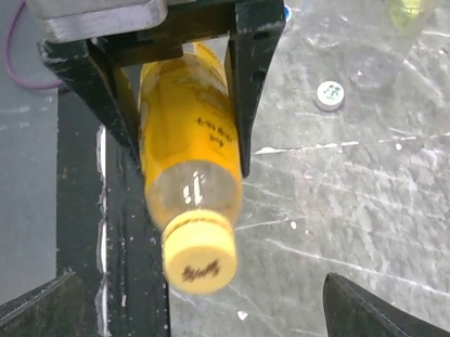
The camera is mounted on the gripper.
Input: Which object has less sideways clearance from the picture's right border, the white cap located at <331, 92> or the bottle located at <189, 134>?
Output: The white cap
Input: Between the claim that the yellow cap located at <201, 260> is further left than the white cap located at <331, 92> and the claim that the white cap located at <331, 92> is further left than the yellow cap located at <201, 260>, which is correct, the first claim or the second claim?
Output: The first claim
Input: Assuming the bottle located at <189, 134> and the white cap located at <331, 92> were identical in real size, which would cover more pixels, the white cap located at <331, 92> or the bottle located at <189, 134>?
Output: The bottle
